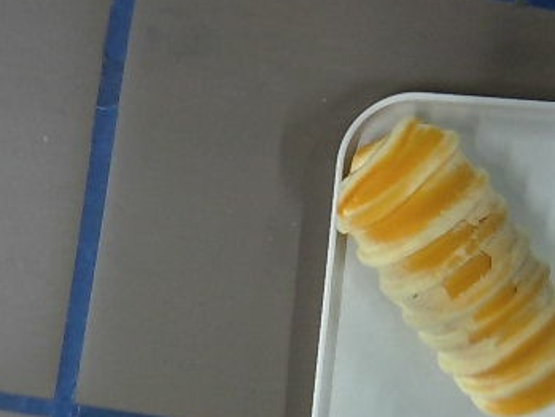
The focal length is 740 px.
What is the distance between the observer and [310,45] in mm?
338

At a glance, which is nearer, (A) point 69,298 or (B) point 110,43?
(B) point 110,43

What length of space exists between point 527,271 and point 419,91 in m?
0.095

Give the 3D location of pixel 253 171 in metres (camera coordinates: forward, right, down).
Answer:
(0.349, -0.011, -0.018)

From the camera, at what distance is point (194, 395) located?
370 mm

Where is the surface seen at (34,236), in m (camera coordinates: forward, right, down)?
(0.349, -0.116, 0.013)

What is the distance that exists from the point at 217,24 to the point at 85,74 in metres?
0.064

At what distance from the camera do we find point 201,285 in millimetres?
359

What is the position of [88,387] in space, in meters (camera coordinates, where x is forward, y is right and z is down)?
(0.366, -0.095, 0.090)

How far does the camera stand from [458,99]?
334mm

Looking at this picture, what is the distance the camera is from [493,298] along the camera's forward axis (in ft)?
1.062

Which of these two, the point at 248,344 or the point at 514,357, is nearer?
the point at 514,357

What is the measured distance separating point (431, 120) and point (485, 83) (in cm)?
3.0

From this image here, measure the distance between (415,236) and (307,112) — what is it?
77mm

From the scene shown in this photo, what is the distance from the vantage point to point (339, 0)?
33.5cm

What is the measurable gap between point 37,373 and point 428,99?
0.230m

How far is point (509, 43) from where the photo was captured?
0.344 m

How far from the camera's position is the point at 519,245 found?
1.078ft

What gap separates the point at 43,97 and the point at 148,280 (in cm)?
9.9

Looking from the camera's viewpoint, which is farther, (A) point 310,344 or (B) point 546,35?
(A) point 310,344

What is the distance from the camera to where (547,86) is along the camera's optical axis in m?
0.349
